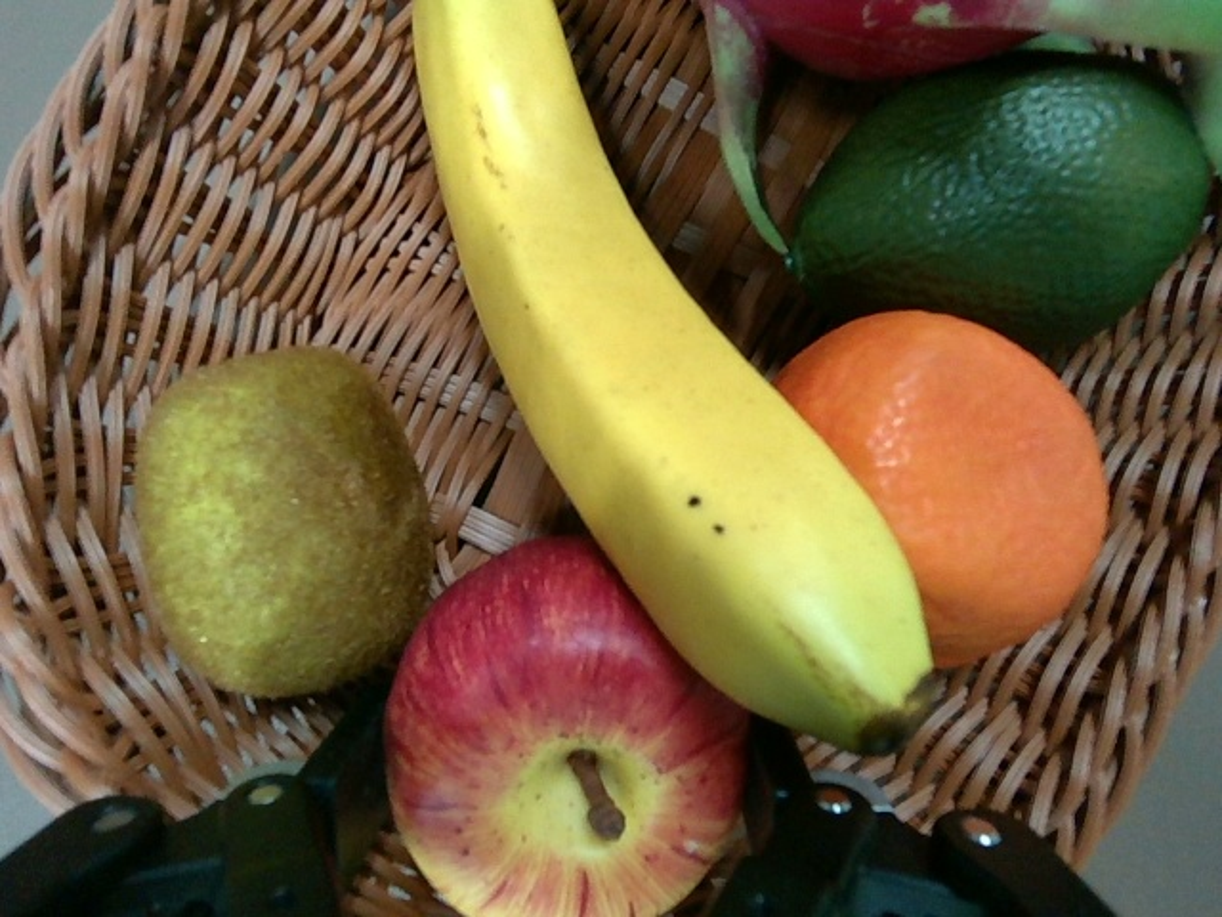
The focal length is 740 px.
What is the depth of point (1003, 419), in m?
0.127
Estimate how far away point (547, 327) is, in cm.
13.8
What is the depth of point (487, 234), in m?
0.152
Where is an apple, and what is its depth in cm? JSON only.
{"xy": [566, 763], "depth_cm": 12.8}
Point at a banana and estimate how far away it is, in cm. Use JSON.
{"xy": [766, 564], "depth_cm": 9.9}
